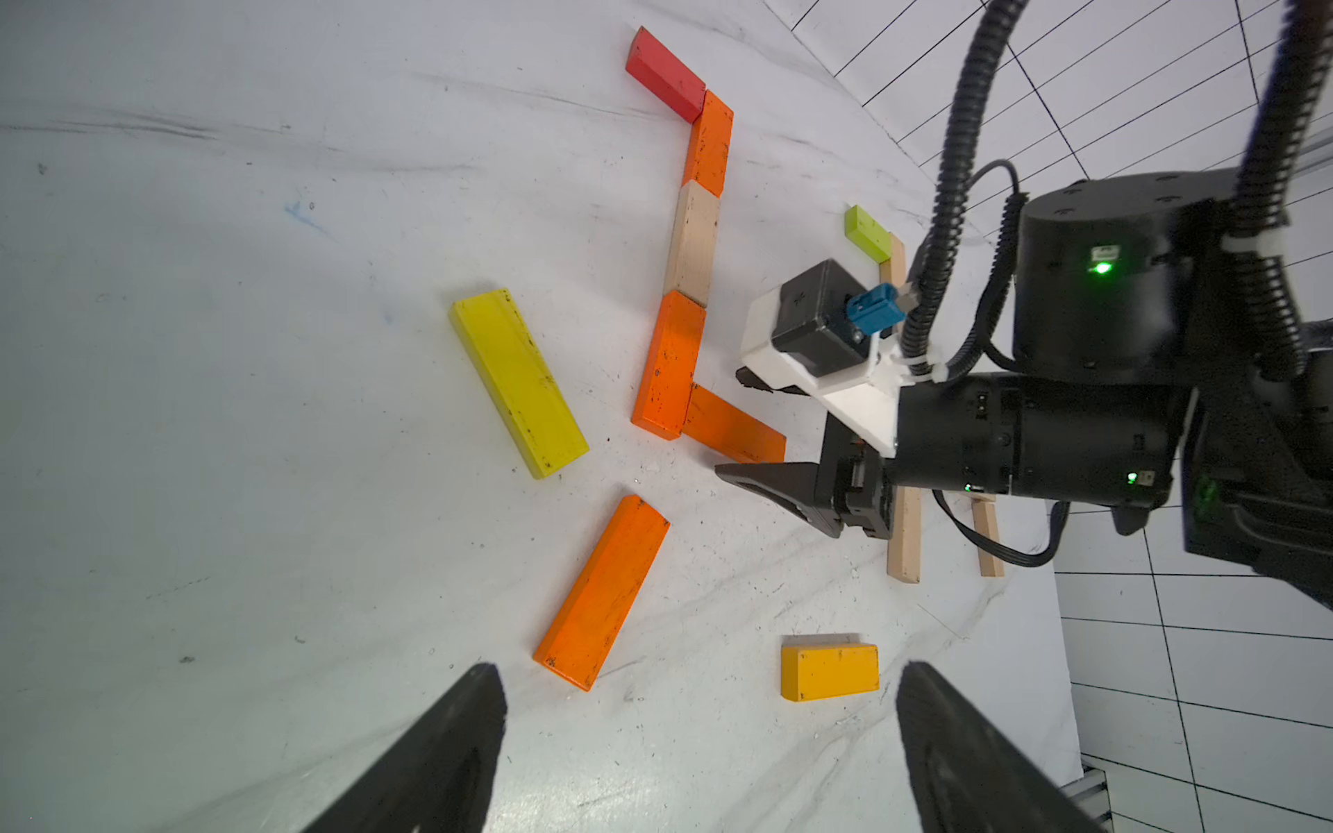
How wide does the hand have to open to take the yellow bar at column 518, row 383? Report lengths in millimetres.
30
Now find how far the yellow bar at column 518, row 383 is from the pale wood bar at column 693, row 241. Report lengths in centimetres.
16.2
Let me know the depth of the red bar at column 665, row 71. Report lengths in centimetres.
33.8
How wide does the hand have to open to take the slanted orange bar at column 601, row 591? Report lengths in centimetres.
3.1
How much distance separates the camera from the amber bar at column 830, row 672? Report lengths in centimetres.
32.3
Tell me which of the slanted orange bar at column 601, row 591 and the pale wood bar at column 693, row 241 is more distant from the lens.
pale wood bar
